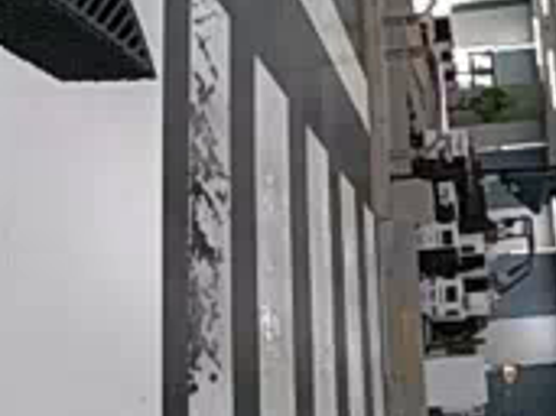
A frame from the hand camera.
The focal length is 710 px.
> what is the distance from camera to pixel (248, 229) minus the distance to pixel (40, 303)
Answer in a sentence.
Pixel (248, 229) is farther by 273 centimeters.
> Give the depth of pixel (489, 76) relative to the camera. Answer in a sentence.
It's 1331 centimeters away.
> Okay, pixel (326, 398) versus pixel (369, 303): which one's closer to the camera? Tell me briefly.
Looks like pixel (326, 398).
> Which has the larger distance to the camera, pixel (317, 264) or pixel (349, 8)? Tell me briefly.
Probably pixel (349, 8).
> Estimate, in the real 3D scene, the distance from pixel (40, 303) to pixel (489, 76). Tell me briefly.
Roughly 1373 centimeters in a straight line.
